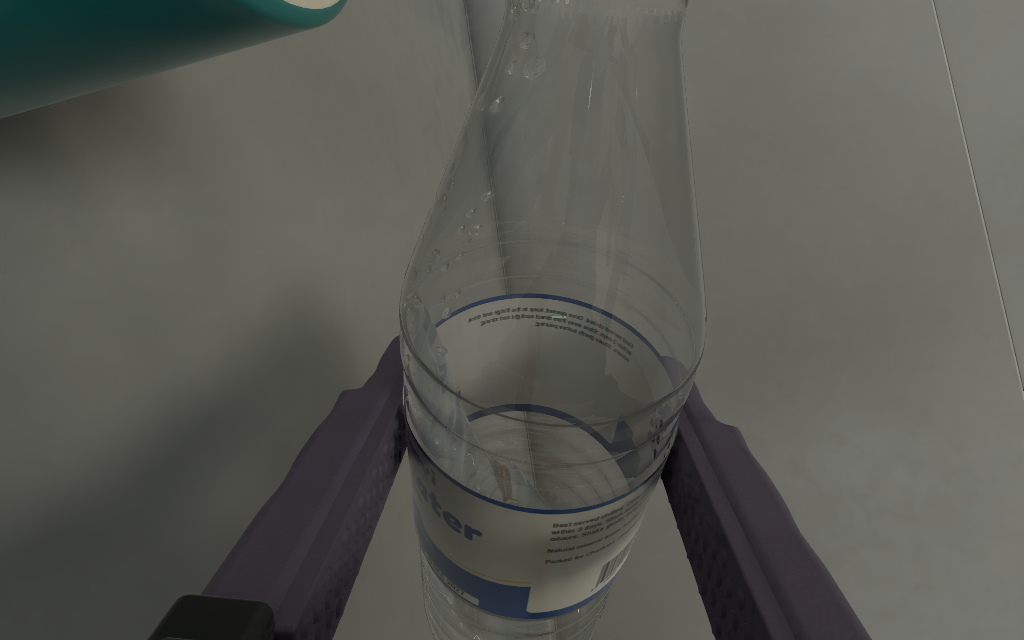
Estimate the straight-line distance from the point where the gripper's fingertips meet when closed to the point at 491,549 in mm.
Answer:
60

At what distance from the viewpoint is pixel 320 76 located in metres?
0.28

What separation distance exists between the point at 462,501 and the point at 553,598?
0.04m

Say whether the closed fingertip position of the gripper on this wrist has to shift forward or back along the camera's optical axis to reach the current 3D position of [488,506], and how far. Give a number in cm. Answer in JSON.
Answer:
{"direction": "back", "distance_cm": 5.9}

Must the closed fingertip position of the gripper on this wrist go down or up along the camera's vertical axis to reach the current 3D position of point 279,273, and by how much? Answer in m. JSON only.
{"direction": "up", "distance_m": 0.033}

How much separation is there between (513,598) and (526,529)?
1.22 inches

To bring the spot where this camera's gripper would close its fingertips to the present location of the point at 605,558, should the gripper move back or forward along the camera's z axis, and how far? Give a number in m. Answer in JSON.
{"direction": "back", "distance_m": 0.040}

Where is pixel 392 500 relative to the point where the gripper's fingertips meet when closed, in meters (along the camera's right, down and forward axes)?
(-0.065, 0.073, 0.108)

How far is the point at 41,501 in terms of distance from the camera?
123 mm

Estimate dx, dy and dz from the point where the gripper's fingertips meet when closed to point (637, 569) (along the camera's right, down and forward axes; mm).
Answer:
(110, 219, 365)

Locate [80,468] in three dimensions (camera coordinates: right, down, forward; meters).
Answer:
(-0.101, 0.035, 0.133)

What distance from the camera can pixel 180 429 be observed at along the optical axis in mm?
162

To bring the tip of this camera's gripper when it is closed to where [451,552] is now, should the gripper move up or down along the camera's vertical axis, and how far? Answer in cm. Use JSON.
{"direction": "down", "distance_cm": 3.8}

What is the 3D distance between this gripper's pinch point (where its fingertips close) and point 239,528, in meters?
0.10

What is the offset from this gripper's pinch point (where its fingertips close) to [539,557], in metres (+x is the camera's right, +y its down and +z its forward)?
(-0.001, 0.034, -0.050)

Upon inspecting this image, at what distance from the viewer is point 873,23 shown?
0.51 meters

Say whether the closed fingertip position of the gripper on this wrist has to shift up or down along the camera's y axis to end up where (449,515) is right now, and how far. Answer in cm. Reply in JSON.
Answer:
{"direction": "down", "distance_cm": 2.6}

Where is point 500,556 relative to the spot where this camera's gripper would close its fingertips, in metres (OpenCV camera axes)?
(-0.010, 0.035, -0.048)

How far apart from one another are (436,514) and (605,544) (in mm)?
37

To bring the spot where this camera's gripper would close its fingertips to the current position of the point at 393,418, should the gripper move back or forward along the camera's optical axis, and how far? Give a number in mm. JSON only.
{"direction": "back", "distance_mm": 47}
